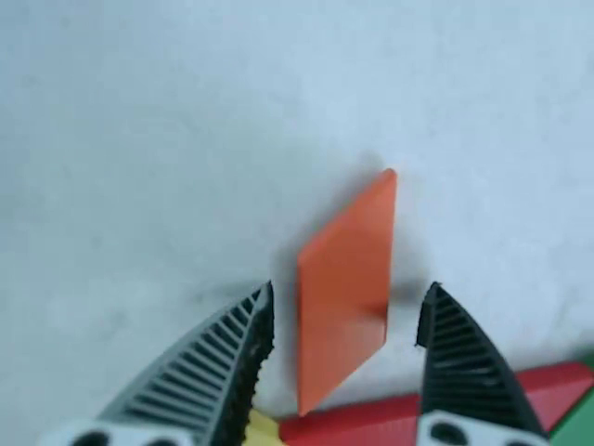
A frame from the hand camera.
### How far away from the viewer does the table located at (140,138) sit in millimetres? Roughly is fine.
110 millimetres

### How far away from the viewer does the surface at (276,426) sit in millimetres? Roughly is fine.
131 millimetres

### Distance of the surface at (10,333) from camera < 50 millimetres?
nope

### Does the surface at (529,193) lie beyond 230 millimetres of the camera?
nope

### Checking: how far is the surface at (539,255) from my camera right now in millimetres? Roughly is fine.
119 millimetres

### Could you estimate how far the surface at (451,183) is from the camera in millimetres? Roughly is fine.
114 millimetres

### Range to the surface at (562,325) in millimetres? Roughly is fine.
125 millimetres

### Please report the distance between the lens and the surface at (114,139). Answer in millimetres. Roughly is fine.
110 millimetres

